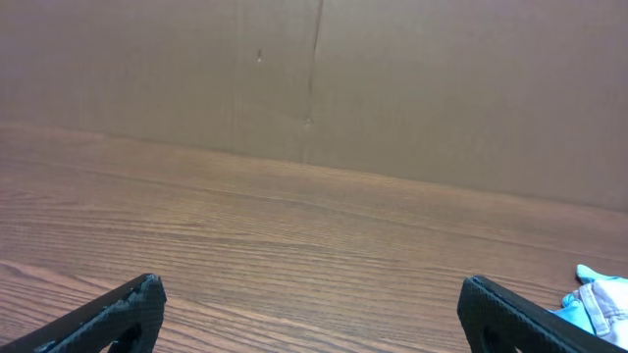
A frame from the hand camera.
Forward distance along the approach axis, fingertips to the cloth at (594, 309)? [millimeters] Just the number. 159
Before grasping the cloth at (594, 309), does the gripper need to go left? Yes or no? No.
